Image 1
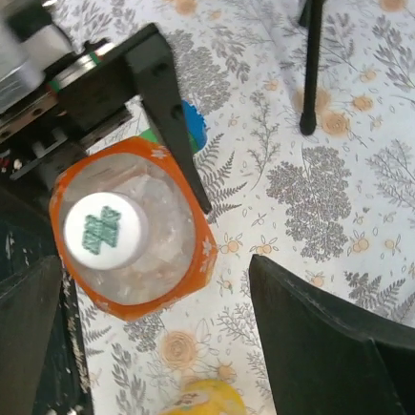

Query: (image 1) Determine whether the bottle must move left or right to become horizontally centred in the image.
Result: right
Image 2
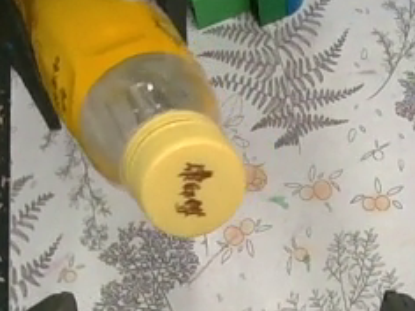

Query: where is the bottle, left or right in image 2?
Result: left
